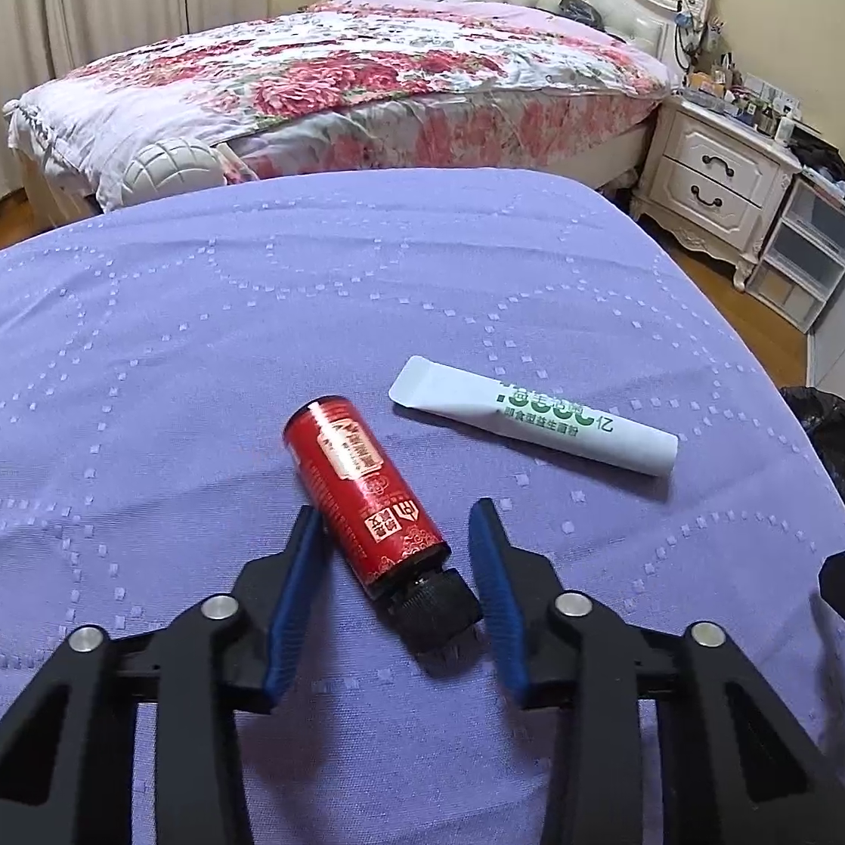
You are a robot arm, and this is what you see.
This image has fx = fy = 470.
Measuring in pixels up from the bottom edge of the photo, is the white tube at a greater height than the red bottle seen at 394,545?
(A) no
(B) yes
B

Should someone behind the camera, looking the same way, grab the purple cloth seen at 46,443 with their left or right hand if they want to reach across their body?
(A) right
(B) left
A

